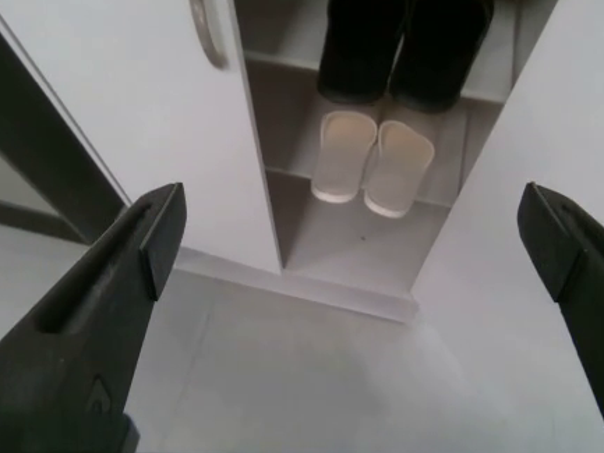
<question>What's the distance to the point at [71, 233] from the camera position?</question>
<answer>44.2 in</answer>
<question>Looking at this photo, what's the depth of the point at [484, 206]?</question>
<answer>21.5 in</answer>
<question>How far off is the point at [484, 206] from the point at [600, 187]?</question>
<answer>6.6 in</answer>
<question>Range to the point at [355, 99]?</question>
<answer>19.8 in</answer>
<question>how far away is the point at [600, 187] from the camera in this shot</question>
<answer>15.0 in</answer>
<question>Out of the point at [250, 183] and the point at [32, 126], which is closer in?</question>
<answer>the point at [250, 183]</answer>
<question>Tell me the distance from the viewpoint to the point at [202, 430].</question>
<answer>37.8 in</answer>
